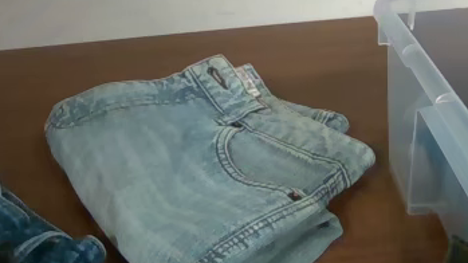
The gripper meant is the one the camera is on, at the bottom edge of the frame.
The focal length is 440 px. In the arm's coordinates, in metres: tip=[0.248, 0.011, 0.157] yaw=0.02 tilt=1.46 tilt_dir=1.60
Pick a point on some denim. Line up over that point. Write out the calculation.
Denim: pixel (208, 165)
Going straight down, the gripper lands: below the image
Offset right in the image ≈ -0.033 m
Offset up in the image ≈ 0.195 m
Image right, in the arm's axes = (cos(yaw), sin(yaw)) = (cos(0.02), sin(0.02)) = (1.000, 0.020)
Image up, in the arm's axes = (-sin(yaw), cos(yaw)) = (-0.020, 1.000)
Move = offset right · image right + offset up · image up = -0.033 · (1.000, 0.020) + 0.195 · (-0.020, 1.000) = (-0.037, 0.194) m
Target = tip + move = (0.248, 0.011) + (-0.037, 0.194) = (0.211, 0.205) m
Distance to move = √((-0.037)² + 0.194²) = 0.197 m
Already lined up (within 0.02 m)? 0.197 ≥ 0.02, so no
